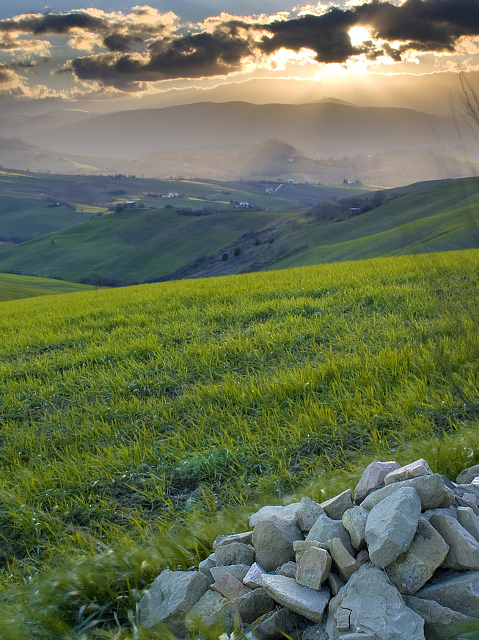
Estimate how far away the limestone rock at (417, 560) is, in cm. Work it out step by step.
Edge pixels: (438, 532), (398, 590)
True span ~ 33.1 cm
Apparent span = sqrt((438 - 398)**2 + (590 - 532)**2) = 70 px
Focal length ~ 570 px
Depth = focal length * true span / apparent span = 570 * 33.1 / 70 = 269.5 cm
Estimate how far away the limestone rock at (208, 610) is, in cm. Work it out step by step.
Edge pixels: (187, 614), (236, 614)
True span ~ 23.9 cm
Apparent span = 236 - 187 = 49 px
Depth = focal length * true span / apparent span = 570 * 23.9 / 49 = 278.0 cm
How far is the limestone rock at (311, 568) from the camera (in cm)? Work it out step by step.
Edge pixels: (314, 546), (314, 590)
True span ~ 20.9 cm
Apparent span = 590 - 546 = 44 px
Depth = focal length * true span / apparent span = 570 * 20.9 / 44 = 270.8 cm
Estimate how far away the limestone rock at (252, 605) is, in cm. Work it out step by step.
Edge pixels: (241, 619), (273, 599)
True span ~ 18.4 cm
Apparent span = sqrt((273 - 241)**2 + (619 - 599)**2) = 38 px
Depth = focal length * true span / apparent span = 570 * 18.4 / 38 = 276.0 cm
